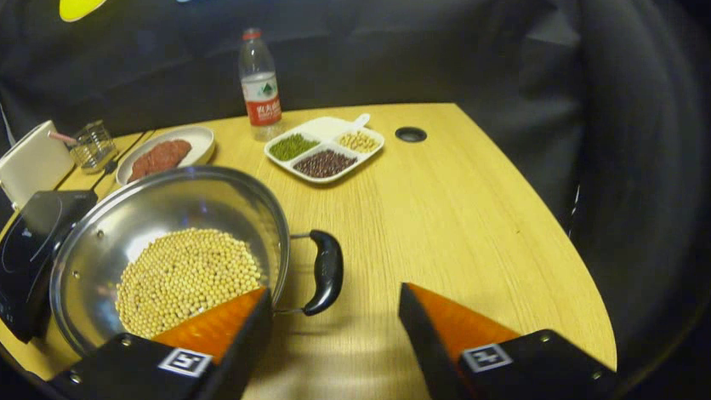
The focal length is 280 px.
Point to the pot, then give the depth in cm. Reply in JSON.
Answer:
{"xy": [166, 242], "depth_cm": 25.5}

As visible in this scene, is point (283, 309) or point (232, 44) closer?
point (283, 309)

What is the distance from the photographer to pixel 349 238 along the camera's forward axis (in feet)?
0.933

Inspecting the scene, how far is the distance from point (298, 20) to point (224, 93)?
0.245 metres

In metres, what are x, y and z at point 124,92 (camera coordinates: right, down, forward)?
(-0.594, -0.306, 0.467)

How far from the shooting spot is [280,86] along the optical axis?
0.512m

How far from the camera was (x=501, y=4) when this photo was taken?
357 millimetres

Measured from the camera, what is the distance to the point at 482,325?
10.2cm

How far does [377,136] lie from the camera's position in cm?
41.1

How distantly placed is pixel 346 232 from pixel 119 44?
2.385 ft

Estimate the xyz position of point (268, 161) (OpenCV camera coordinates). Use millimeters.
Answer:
(-137, -68, 411)

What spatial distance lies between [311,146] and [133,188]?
0.267 metres

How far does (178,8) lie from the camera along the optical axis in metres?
0.349

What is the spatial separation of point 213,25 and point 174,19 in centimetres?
10.4

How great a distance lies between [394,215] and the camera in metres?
0.307

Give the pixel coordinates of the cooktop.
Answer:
[31, 251]

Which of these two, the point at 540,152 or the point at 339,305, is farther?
the point at 540,152

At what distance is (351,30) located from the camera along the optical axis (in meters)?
0.435

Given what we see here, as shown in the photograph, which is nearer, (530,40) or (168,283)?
(168,283)
